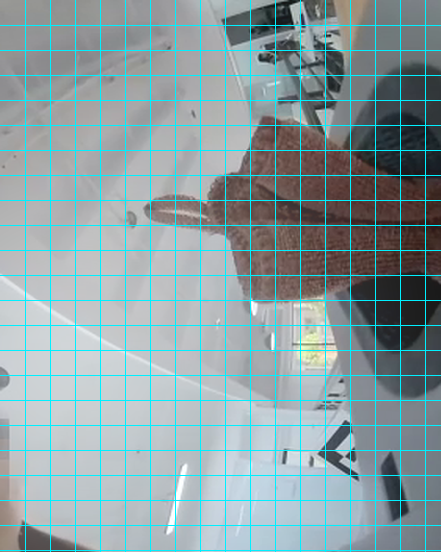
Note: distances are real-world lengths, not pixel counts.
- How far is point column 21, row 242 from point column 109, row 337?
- Roughly 75 centimetres.
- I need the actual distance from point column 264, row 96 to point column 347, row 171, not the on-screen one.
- Roughly 798 centimetres.
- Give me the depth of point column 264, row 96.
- Roughly 589 centimetres.
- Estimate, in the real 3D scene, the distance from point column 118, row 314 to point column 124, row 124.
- Roughly 325 centimetres.
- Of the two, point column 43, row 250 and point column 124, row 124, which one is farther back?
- Point column 124, row 124.
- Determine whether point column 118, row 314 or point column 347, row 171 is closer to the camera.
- Point column 347, row 171.
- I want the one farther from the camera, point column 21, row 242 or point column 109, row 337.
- Point column 109, row 337.
